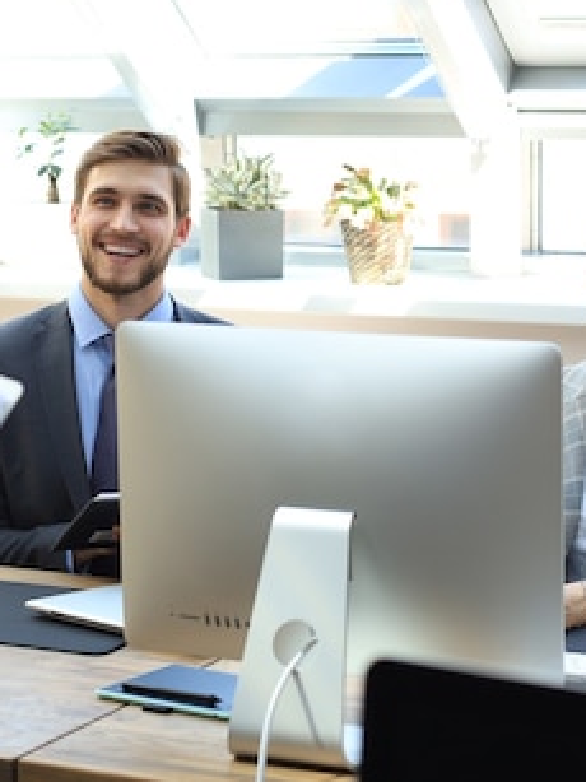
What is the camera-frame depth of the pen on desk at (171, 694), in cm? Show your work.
Edges: (121, 687), (220, 702)
Real span across the line of sight ≈ 11.7 cm
Span in pixels = √((220 - 121)² + (702 - 687)²) = 100 px
Focal length ≈ 2060 px
Distance from the camera = focal length · real span / span in pixels = 2060 · 11.7 / 100 = 241.0 cm
